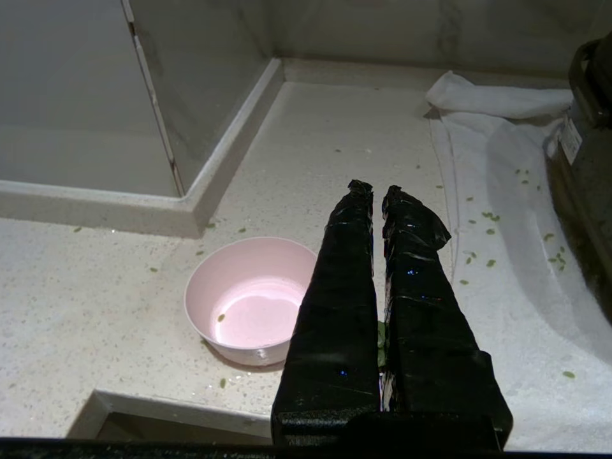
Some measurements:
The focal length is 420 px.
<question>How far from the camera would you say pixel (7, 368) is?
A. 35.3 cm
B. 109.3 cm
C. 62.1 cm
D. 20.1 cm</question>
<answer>A</answer>
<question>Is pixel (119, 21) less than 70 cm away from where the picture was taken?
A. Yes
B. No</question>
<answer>A</answer>
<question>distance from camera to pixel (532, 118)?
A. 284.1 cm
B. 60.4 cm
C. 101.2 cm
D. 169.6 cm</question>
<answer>B</answer>
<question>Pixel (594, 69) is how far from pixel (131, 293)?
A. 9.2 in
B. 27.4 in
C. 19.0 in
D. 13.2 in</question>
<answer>C</answer>
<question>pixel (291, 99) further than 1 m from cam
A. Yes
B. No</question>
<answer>B</answer>
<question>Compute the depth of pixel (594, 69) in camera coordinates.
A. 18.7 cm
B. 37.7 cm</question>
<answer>B</answer>
